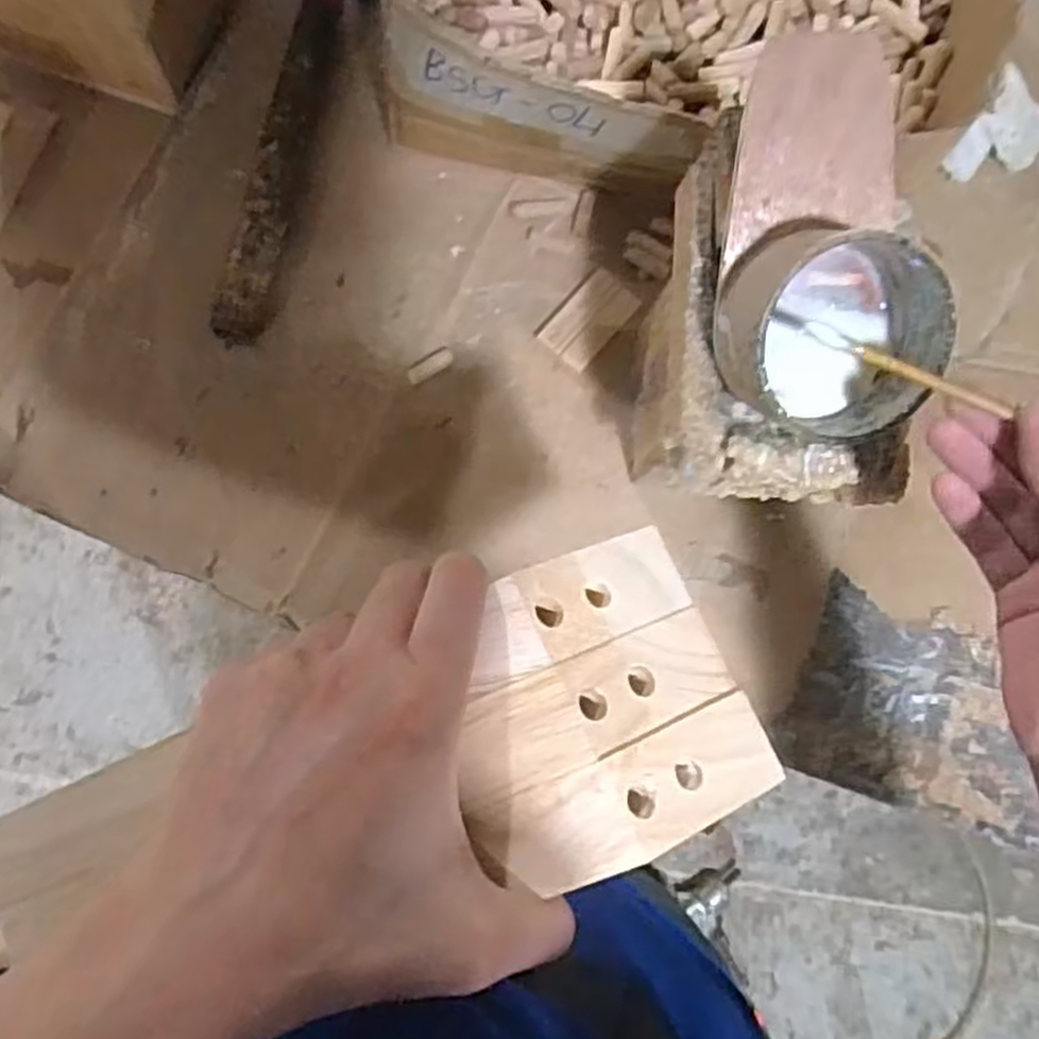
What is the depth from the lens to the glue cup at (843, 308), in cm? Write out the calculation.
Edges: (714, 332), (956, 332)
Actual size across the line of sight ≈ 10.2 cm
Size in pixels = 956 - 714 = 242 px
Focal length ≈ 850 px
Depth = focal length * actual size / size in pixels = 850 * 10.2 / 242 = 35.8 cm
